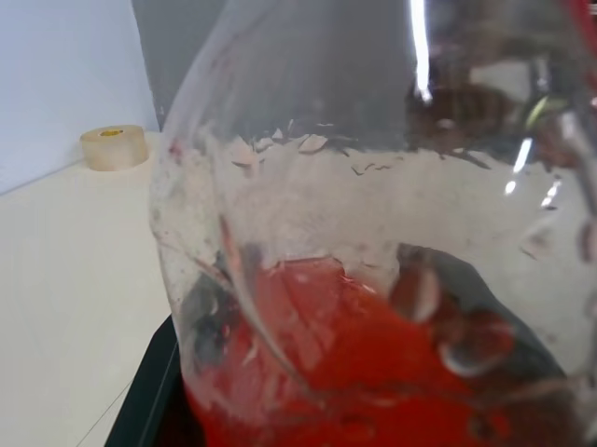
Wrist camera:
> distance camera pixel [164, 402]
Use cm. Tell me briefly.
Along the camera's viewing axis, pixel [164, 402] is 6.2 centimetres out.
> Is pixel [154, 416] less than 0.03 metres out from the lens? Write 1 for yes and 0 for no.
0
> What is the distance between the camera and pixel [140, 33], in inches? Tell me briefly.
Pixel [140, 33] has a depth from the camera of 32.6 inches.
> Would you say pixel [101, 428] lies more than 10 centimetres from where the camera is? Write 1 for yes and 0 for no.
1
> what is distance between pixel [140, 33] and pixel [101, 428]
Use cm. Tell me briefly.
The 3D distance between pixel [140, 33] and pixel [101, 428] comes to 85.7 centimetres.
